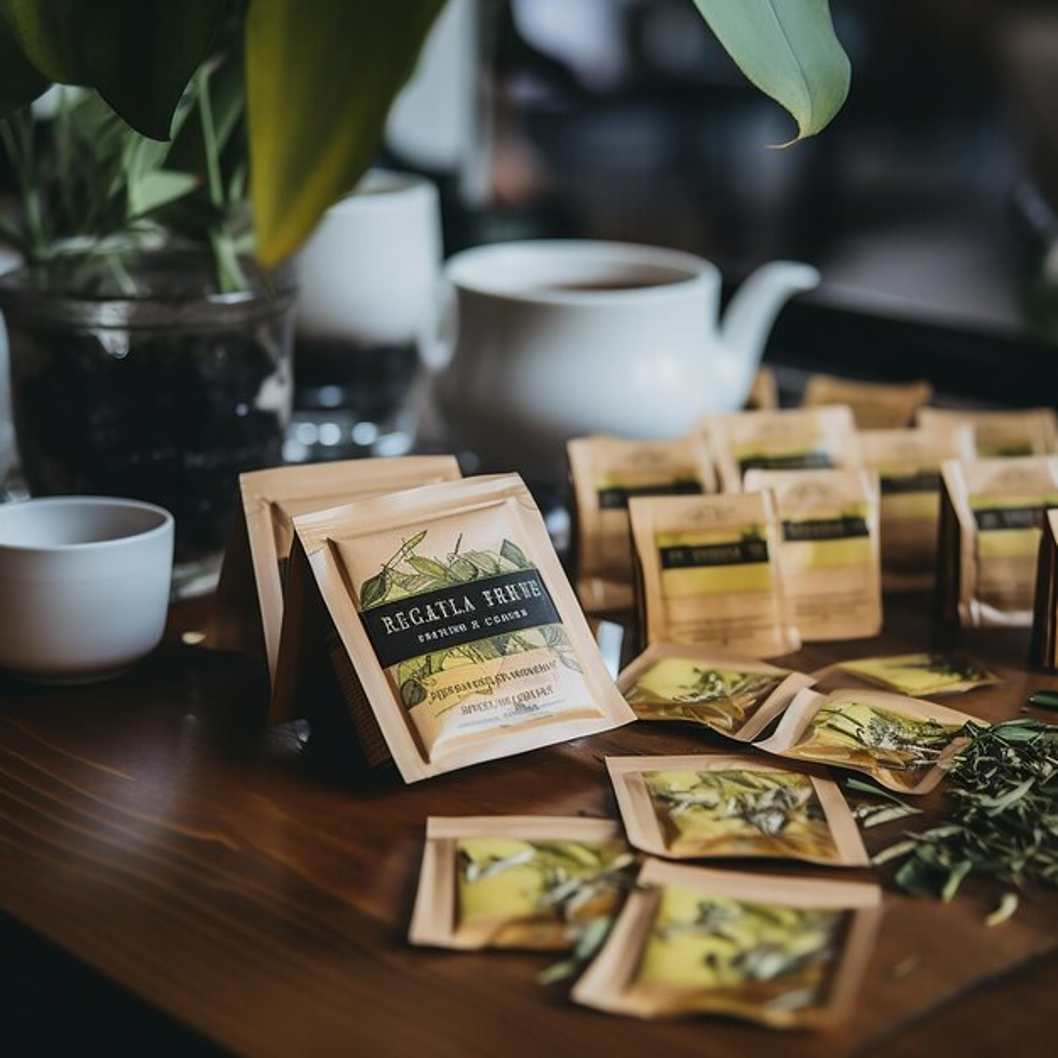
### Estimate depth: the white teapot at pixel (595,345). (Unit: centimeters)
94.4 cm

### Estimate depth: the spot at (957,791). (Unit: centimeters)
71.7 cm

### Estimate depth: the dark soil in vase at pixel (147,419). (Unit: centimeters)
85.8 cm

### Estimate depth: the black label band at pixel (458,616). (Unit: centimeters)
75.1 cm

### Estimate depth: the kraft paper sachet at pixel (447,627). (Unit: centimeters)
74.6 cm

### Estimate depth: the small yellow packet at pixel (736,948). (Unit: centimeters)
62.9 cm

